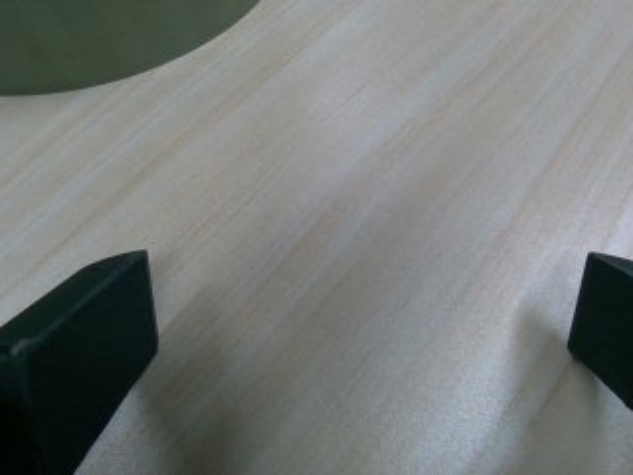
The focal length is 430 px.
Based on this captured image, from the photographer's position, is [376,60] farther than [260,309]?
Yes

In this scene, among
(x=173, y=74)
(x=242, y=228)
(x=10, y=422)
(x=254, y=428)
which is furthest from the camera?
(x=173, y=74)

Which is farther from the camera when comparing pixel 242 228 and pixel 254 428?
pixel 242 228

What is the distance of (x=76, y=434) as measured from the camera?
0.062 meters

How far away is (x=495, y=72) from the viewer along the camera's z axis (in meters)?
0.135

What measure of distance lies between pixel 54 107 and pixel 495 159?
13.2cm

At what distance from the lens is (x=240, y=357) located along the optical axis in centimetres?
9.7

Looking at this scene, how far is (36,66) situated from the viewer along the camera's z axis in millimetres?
122

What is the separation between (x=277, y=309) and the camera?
0.335 ft

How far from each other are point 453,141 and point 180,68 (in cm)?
8.8

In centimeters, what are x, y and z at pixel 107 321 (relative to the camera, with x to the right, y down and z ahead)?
(-3.3, 1.3, 6.9)

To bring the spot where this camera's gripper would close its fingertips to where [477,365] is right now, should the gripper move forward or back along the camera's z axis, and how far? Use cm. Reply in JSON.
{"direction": "back", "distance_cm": 1.8}

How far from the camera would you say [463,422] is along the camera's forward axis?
9.0 cm

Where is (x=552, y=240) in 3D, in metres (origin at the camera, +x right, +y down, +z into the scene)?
(0.061, 0.001, 0.109)

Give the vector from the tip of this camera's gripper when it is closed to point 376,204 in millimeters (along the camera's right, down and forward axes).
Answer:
(4, -16, 1)

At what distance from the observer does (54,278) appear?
10.7 cm

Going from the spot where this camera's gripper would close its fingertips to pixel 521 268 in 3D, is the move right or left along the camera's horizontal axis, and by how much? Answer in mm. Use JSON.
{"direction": "right", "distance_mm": 39}

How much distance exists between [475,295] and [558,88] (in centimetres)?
7.7

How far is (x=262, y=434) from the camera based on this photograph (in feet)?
0.295

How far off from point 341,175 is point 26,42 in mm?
91

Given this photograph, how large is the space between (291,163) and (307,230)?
0.022 meters

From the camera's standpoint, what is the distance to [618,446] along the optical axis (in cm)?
8.7

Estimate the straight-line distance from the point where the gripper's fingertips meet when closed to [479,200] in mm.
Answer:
36

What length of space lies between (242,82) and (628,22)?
0.437ft

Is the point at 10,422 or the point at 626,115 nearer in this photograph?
the point at 10,422

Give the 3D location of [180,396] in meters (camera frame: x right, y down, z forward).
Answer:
(-0.029, 0.035, 0.094)

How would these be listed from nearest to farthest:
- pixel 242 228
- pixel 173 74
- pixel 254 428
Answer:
pixel 254 428, pixel 242 228, pixel 173 74
